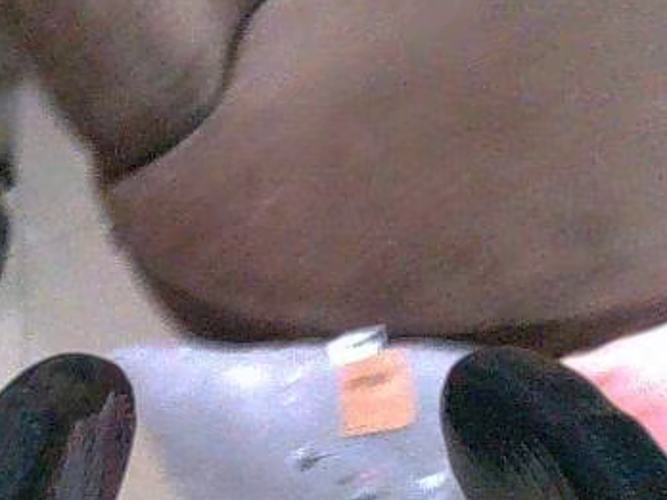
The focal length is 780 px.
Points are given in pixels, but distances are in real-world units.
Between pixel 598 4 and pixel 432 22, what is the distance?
0.12 metres

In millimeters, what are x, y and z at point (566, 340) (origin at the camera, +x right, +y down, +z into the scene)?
(154, 61, 548)

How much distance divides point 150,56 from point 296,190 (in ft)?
0.54

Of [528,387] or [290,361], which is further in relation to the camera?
[290,361]

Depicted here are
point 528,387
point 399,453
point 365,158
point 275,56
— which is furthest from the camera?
point 275,56

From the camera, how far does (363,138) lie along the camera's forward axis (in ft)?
1.98

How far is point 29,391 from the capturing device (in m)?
0.08

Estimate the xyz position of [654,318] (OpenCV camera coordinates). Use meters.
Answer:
(0.207, 0.046, 0.543)

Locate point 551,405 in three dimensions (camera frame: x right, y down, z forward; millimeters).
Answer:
(22, 16, 82)

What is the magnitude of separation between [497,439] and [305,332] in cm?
48.6

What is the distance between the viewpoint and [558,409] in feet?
0.27

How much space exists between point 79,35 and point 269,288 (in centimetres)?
23.9

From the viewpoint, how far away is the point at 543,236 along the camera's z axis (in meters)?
0.54

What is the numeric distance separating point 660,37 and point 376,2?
0.24 m

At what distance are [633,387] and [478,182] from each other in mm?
164

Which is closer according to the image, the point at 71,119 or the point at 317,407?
the point at 317,407

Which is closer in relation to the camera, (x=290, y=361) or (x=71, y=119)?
(x=290, y=361)

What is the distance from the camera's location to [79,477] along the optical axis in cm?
7.5

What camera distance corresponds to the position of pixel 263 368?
0.55m

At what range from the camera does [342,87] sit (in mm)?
655

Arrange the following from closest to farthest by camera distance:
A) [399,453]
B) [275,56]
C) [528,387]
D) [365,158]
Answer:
[528,387] → [399,453] → [365,158] → [275,56]

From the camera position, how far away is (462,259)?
541mm

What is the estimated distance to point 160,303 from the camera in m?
0.70
